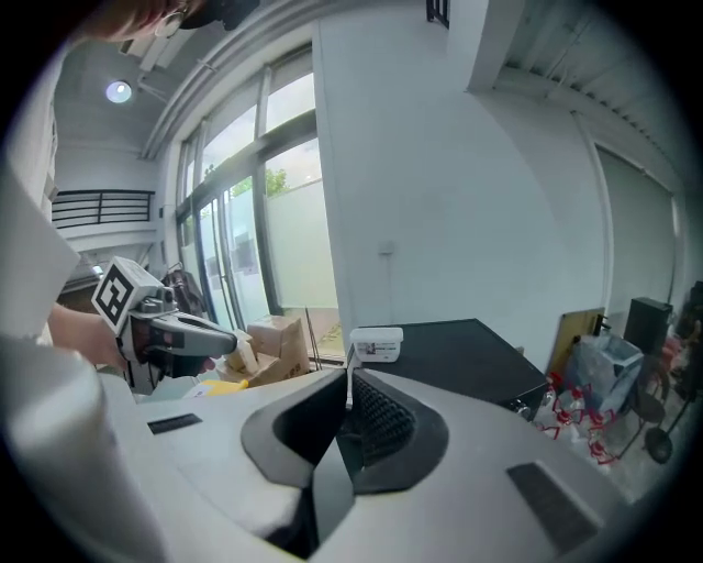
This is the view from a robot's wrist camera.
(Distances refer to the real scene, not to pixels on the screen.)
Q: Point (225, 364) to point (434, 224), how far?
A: 1897 millimetres
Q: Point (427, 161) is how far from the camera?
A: 848 millimetres
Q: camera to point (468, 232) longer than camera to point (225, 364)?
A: No
